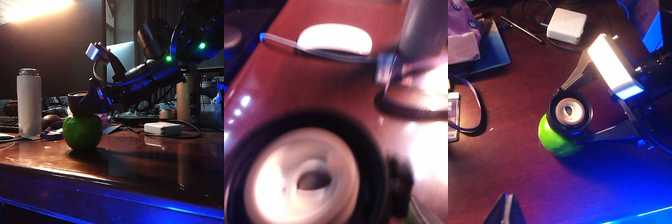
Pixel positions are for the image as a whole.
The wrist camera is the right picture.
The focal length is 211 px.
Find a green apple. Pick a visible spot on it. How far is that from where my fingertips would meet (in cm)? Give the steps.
Where the fingertips would meet: at (508, 197), depth: about 9.5 cm
Green apple: at (555, 139), depth: about 31.3 cm
Forward = object depth - fingertip depth = 31.3 - 9.5 = 21.8 cm
Right of the fingertips: about 4.9 cm
Down from the fingertips: about 0.2 cm
Total distance = sqrt(forward^2 + right^2 + down^2) = sqrt(21.8^2 + 4.9^2 + 0.2^2) = 22.3 cm
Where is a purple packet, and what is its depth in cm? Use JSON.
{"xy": [448, 30], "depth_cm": 39.3}
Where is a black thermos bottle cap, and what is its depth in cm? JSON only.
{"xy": [570, 112], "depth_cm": 29.7}
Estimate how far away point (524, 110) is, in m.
0.419
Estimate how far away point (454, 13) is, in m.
0.437
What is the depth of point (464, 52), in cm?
42.9
